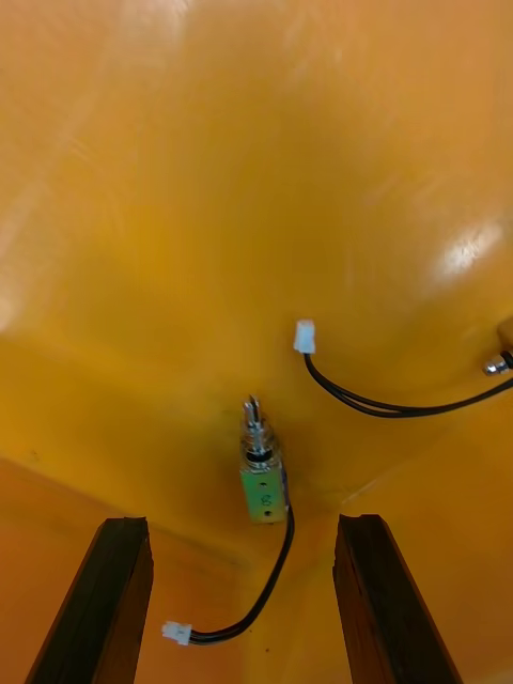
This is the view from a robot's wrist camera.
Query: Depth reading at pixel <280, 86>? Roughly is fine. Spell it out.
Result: ninety-two millimetres
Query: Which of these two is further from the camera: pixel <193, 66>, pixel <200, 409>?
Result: pixel <200, 409>
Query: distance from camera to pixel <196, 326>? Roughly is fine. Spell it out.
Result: one hundred twenty-four millimetres
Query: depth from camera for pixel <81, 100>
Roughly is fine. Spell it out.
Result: ninety-two millimetres
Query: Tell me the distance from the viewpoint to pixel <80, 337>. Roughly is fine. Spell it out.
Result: one hundred twenty-four millimetres
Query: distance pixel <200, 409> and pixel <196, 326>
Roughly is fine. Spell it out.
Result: thirty-three millimetres
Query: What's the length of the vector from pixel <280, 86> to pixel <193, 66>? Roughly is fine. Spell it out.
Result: nineteen millimetres
